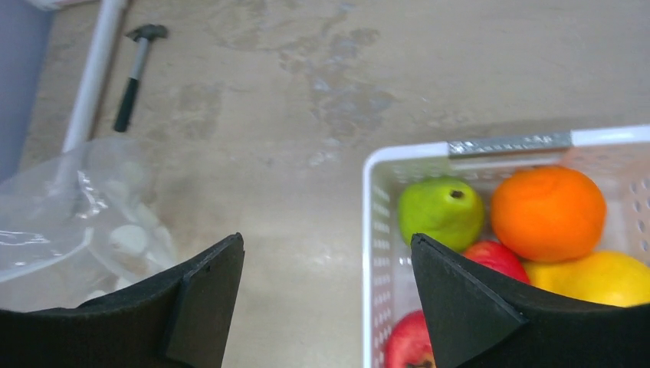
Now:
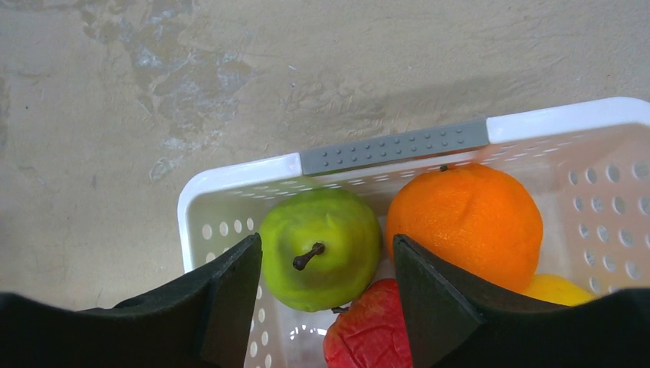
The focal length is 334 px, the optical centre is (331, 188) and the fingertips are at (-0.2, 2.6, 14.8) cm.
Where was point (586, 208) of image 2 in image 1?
[643, 208]
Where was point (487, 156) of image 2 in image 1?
[569, 162]
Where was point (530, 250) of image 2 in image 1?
[597, 219]
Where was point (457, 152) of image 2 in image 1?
[548, 152]
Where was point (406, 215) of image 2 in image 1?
[507, 193]
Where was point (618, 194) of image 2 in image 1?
out of view
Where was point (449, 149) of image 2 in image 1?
[544, 147]
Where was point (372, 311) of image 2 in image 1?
[480, 253]
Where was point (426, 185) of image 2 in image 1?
[523, 175]
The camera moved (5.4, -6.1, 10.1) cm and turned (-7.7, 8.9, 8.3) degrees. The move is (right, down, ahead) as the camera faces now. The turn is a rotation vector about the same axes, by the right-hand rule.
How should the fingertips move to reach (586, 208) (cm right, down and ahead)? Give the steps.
Match in image 1: (643, 208)
Lens distortion: small
With the camera's turn undone = (643, 208) rotated by (7.7, -8.9, -8.3) degrees = (557, 126)
Disparity in y = 126 − 208 = -82 px
Pixels from centre = 126 − 188 = -62 px
Depth = (focal length × move down − pixels from centre × move ahead) / disparity = (334 × (-6.1) − (-62) × 10.1) / (-82) = (-2037.4 − (-626.2)) / (-82) = -1411.2 / (-82) = 17.2 cm
Right of the camera ≈ 13.4 cm
Down from the camera ≈ 1.0 cm
From the fingertips = (right, down, depth) − fingertips = (13.4, 1.0, 17.2) − (-0.2, 2.6, 14.8) = (13.6, -1.6, 2.4) cm
Between the fingers? no
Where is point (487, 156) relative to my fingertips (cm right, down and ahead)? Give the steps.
Match in image 1: (569, 162)
Lens distortion: small
With the camera's turn undone = (569, 162) rotated by (7.7, -8.9, -8.3) degrees = (494, 92)
Disparity in y = 92 − 156 = -64 px
Pixels from centre = 92 − 188 = -96 px
Depth = (focal length × move down − pixels from centre × move ahead) / disparity = (334 × (-6.1) − (-96) × 10.1) / (-64) = (-2037.4 − (-969.6)) / (-64) = -1067.8 / (-64) = 16.7 cm
Right of the camera = (x − centre x) × depth / focal length = (487 − 331) × 16.7 / 334 = 7.8 cm
Down from the camera = (y − centre y) × depth / focal length = (156 − 188) × 16.7 / 334 = -1.6 cm
From the fingertips = (right, down, depth) − fingertips = (7.8, -1.6, 16.7) − (-0.2, 2.6, 14.8) = (8.0, -4.2, 1.9) cm
Between the fingers? no
